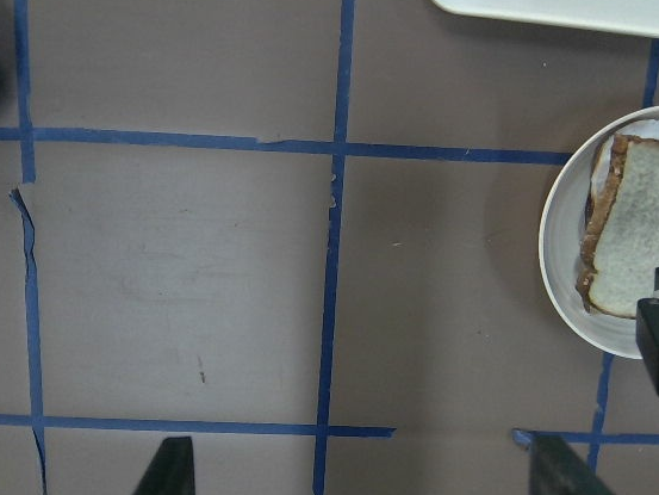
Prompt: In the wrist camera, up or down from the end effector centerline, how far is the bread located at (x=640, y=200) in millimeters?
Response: up: 66 millimetres

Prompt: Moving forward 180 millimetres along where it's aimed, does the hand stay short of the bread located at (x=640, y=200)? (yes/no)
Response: yes

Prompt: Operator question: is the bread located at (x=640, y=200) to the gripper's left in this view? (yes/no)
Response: no

